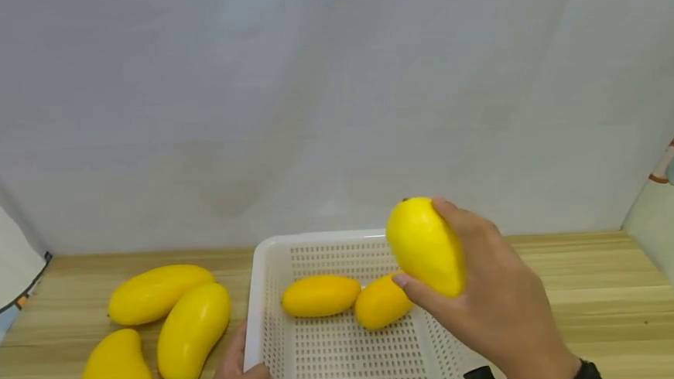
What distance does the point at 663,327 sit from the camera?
0.562 meters

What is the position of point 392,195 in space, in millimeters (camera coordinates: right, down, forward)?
(89, 13, 661)

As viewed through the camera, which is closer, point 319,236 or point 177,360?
point 177,360

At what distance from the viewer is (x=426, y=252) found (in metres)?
0.351

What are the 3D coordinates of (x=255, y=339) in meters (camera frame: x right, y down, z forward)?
(-0.095, 0.193, 0.441)

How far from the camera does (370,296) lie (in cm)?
56.4

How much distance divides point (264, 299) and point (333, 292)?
0.348ft

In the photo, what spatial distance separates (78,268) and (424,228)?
2.018ft

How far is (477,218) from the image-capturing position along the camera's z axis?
0.365 metres

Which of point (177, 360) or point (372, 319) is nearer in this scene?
point (177, 360)

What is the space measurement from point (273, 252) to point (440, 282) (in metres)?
0.268

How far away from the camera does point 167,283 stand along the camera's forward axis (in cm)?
55.8

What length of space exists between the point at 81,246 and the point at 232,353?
421 mm

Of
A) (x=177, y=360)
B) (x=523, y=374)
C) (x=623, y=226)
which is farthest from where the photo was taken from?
(x=623, y=226)

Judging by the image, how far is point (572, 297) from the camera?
0.609 meters

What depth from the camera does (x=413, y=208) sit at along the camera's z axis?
372mm

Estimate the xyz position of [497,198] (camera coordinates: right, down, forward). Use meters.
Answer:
(0.264, 0.018, 0.676)

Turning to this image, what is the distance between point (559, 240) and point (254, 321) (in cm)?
54.8

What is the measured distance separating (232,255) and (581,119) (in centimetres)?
58.2

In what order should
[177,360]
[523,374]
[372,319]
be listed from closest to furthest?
[523,374] < [177,360] < [372,319]

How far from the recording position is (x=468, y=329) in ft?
1.045

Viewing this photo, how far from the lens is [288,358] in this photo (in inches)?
20.18

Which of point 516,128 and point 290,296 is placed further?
point 516,128
